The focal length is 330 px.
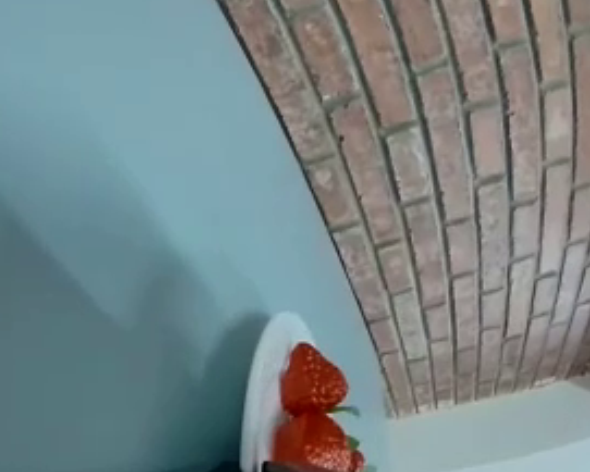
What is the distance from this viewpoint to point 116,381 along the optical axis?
78mm

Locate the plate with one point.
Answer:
(262, 407)

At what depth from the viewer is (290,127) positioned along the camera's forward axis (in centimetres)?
43.9

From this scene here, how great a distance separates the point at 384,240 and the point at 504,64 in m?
0.303

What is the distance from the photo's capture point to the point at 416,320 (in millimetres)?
642

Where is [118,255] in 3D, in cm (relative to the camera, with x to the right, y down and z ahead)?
(-5.7, 0.5, 9.8)

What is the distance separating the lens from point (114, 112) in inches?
4.73

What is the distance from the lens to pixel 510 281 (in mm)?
581

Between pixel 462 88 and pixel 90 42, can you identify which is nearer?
pixel 90 42

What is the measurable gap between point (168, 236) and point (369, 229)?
0.431 meters

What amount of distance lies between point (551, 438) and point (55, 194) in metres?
1.111

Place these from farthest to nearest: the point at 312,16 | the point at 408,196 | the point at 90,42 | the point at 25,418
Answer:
the point at 408,196, the point at 312,16, the point at 90,42, the point at 25,418

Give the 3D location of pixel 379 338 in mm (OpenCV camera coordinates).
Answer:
(185, 213, 673)

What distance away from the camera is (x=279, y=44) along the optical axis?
0.383 m

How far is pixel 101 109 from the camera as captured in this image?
11.3 cm

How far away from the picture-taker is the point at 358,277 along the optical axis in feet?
1.902

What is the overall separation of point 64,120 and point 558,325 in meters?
0.915
